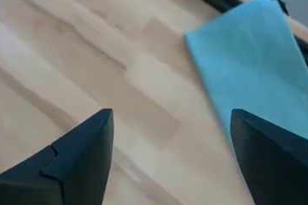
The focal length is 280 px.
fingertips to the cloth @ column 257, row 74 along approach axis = 22 centimetres.
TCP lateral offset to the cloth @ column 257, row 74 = Right by 11 centimetres.
